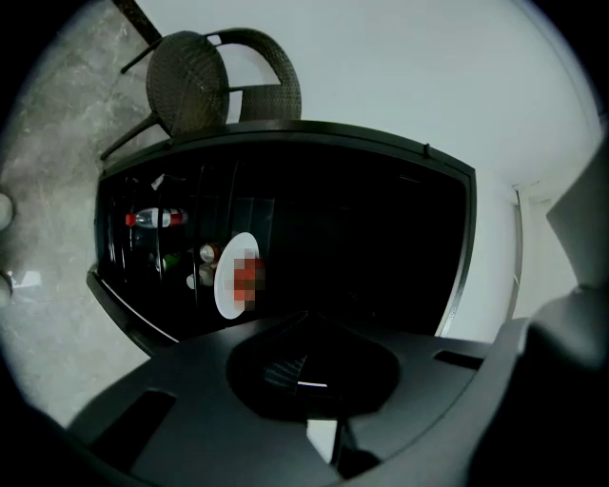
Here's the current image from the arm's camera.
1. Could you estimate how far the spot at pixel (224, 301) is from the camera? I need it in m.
0.188 m.
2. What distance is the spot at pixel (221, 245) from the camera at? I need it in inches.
16.5 in.
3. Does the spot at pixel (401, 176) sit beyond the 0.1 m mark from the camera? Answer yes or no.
Yes.
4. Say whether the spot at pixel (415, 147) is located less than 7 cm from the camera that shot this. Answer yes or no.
No.
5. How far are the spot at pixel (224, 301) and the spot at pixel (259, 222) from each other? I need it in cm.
29.1 cm.
